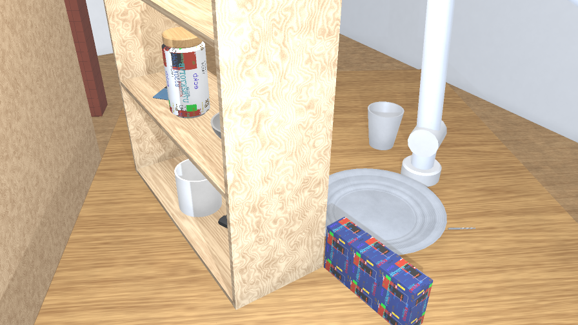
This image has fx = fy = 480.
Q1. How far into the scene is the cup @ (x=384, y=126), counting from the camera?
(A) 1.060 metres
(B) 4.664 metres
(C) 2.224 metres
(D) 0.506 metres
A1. A

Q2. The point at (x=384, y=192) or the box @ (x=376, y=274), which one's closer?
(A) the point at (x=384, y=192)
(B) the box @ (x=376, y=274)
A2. B

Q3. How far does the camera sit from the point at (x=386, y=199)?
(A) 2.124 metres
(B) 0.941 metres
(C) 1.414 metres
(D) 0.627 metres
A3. B

